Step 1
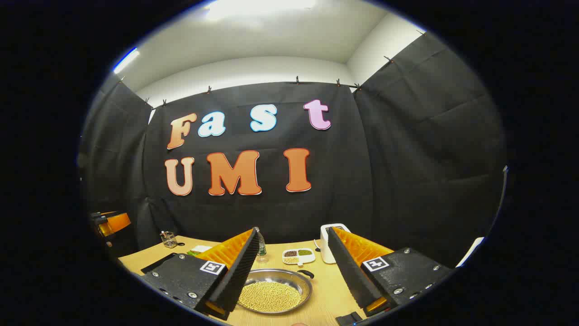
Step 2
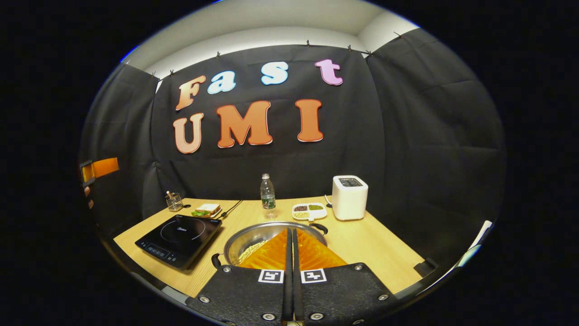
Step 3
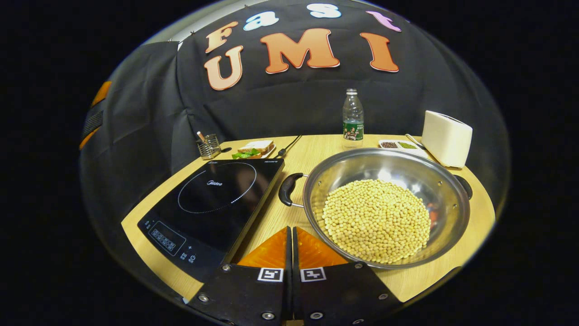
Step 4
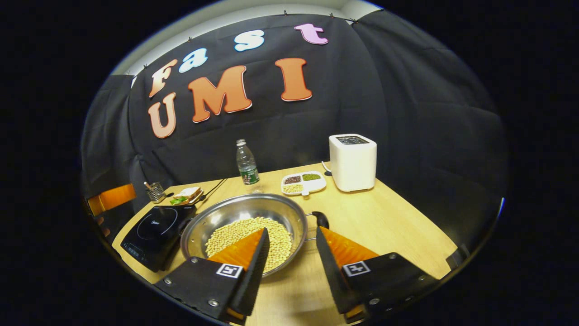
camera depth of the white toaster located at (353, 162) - 390 millimetres
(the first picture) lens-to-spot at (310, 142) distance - 1034 millimetres
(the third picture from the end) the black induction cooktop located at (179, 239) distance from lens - 276 millimetres
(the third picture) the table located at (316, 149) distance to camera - 410 millimetres
